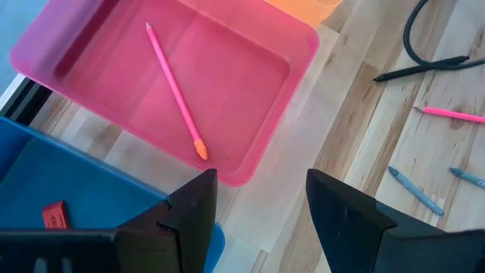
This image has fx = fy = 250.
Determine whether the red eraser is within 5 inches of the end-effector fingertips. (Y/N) N
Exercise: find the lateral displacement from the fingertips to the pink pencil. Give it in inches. Estimate: 3.7 inches to the left.
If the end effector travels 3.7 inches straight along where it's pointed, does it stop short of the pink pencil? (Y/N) Y
